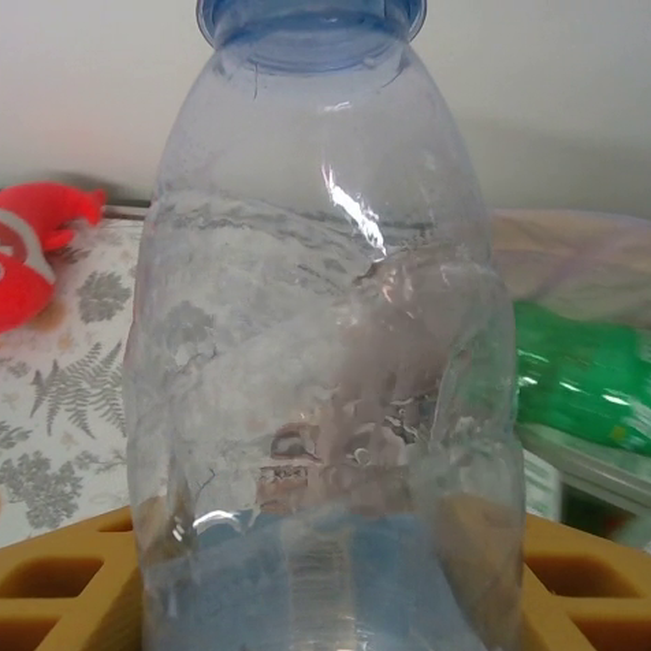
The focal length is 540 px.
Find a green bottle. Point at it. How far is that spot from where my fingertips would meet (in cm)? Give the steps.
Where the fingertips would meet: pixel (312, 523), depth ≈ 9.4 cm
Green bottle: pixel (650, 393), depth ≈ 23.8 cm
Ahead = object depth - fingertip depth = 23.8 - 9.4 = 14.4 cm
Right of the fingertips ≈ 15.1 cm
Down from the fingertips ≈ -0.5 cm
Distance = √(ahead² + right² + down²) = √(14.4² + 15.1² + (-0.5)²) = 20.9 cm
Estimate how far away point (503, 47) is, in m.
0.429
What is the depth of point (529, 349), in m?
0.253
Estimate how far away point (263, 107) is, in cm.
9.5
